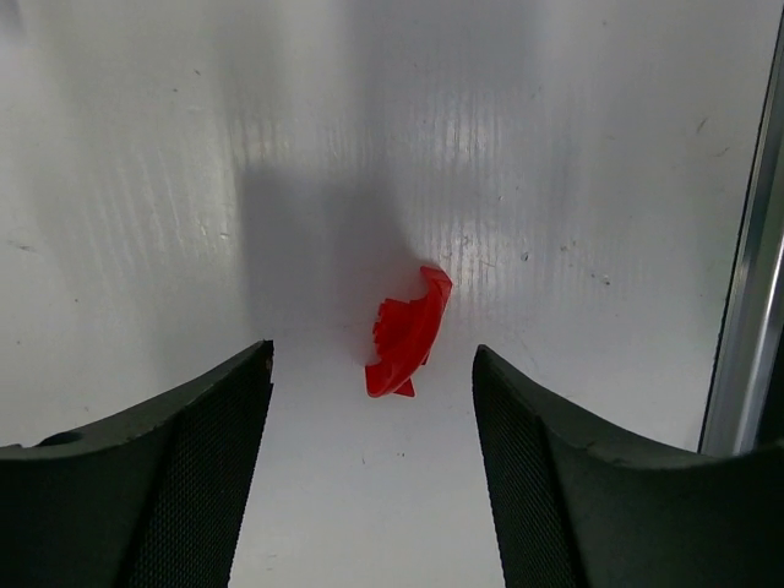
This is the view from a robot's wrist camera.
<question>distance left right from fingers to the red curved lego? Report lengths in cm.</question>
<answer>1.2 cm to the right.</answer>
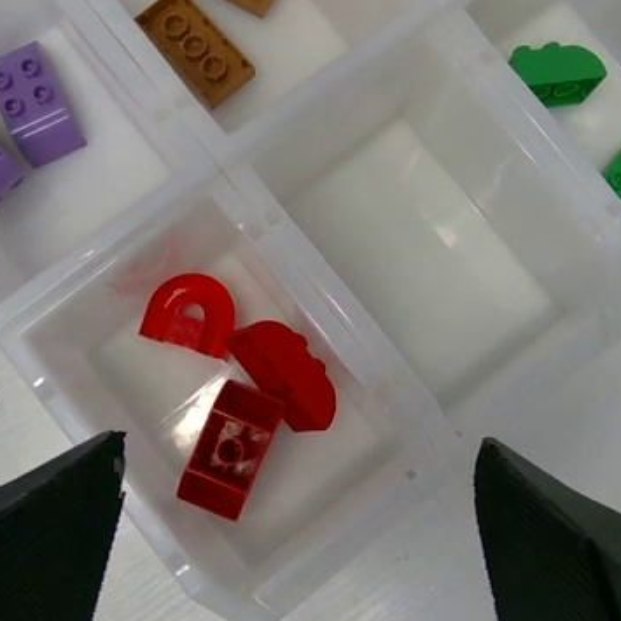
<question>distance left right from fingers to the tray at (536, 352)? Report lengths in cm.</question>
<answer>11.1 cm to the right.</answer>
